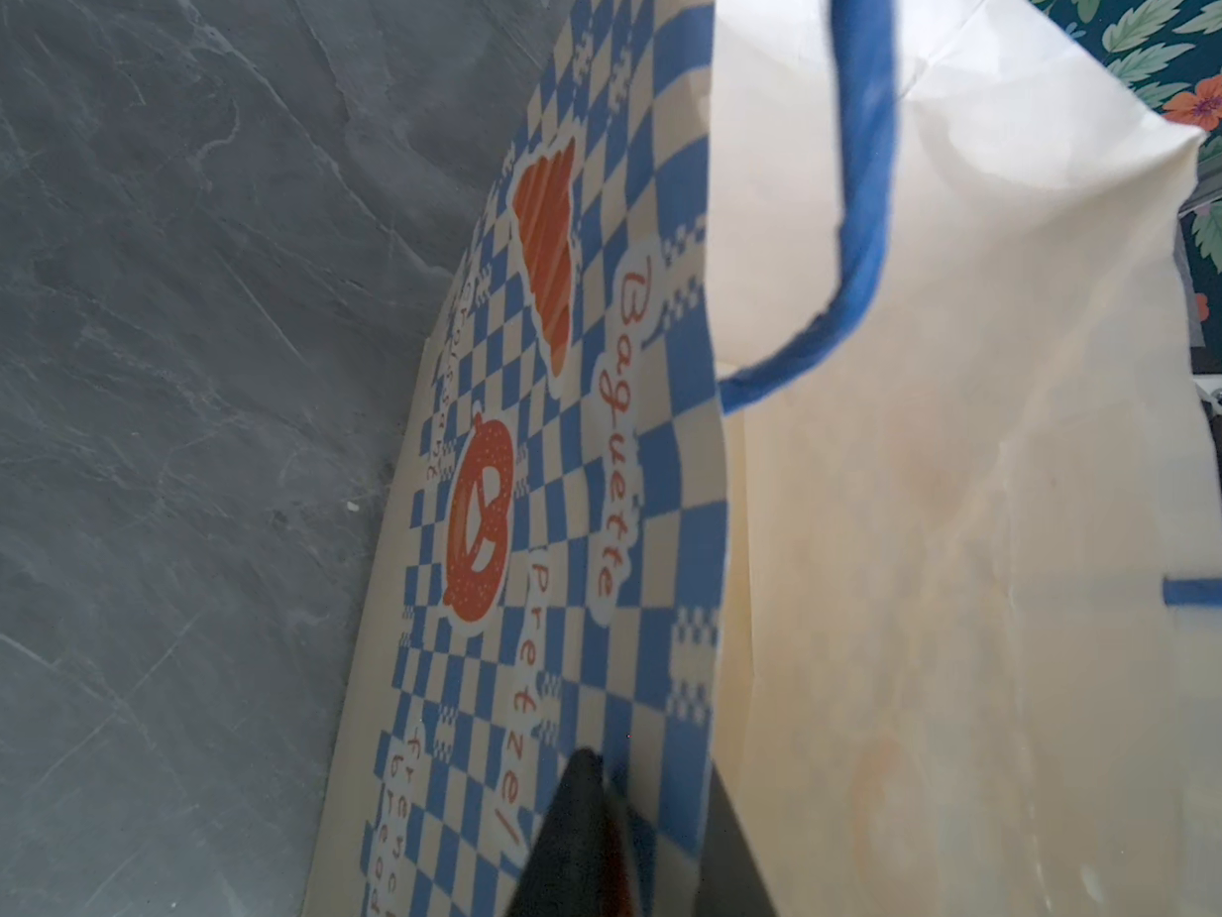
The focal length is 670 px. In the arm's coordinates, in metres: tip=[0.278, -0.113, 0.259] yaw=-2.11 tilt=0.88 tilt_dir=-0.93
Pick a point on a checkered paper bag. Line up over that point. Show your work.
Checkered paper bag: pixel (593, 466)
Going straight down, the gripper lands at: (413, 692)
Error right in the image ≈ -0.010 m (as if seen from straight overhead; perspective puts the point's pixel right of the landing spot)
Error up in the image ≈ 0.042 m
Image right, in the arm's axes = (cos(yaw), sin(yaw)) = (cos(-2.11), sin(-2.11)) = (-0.513, -0.858)
Image up, in the arm's axes = (-sin(yaw), cos(yaw)) = (0.858, -0.513)
Move = error right * image right + error up * image up = -0.010 * (-0.513, -0.858) + 0.042 * (0.858, -0.513) = (0.041, -0.013) m
New position = tip + move = (0.278, -0.113) + (0.041, -0.013) = (0.319, -0.126) m
Length of the move = sqrt(0.041^2 + (-0.013)^2) = 0.043 m
Lined up already (within 0.02 m)? 0.043 >= 0.02, so no
